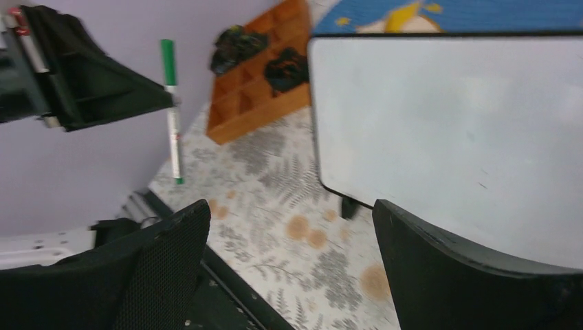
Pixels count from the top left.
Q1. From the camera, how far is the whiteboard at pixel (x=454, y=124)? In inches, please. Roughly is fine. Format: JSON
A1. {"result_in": 10}

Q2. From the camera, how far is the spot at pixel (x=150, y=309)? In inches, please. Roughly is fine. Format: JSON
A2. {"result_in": 3}

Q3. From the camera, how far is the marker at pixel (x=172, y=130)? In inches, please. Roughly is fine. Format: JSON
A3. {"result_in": 11}

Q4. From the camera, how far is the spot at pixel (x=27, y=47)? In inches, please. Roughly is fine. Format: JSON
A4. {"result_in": 9}

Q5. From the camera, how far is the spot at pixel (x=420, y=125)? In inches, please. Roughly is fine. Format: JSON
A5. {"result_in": 11}

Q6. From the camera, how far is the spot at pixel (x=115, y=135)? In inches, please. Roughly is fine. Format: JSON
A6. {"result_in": 28}

